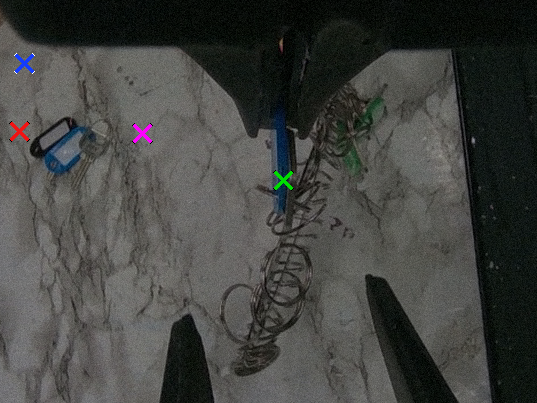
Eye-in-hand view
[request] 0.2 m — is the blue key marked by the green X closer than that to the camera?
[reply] Yes
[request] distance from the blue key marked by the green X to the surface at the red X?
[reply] Estimated: 0.360 m.
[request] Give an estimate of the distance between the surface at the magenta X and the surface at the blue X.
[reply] About 0.147 m apart.
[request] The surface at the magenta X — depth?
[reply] I'd say 0.371 m.
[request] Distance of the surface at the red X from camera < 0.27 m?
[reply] No
